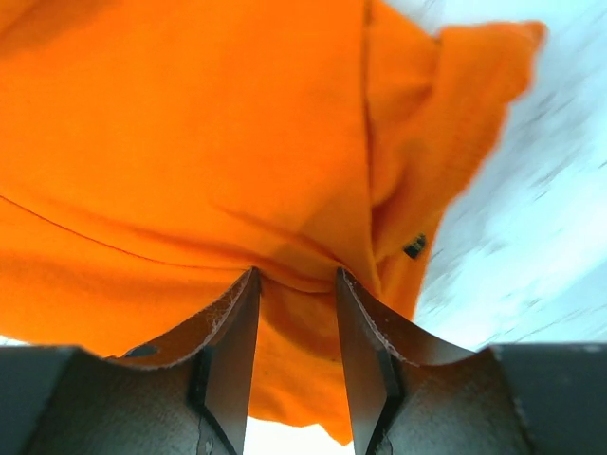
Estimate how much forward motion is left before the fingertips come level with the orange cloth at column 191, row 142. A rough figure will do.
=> 3 centimeters
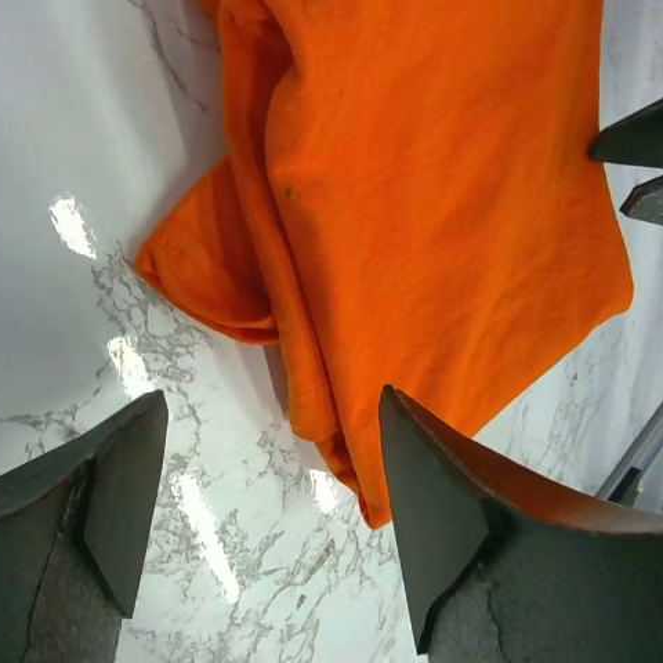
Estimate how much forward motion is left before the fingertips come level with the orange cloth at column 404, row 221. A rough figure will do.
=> 7 centimeters
